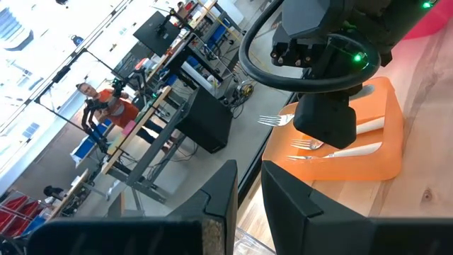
required lateral move for the silver fork seen at (276, 121): Right.
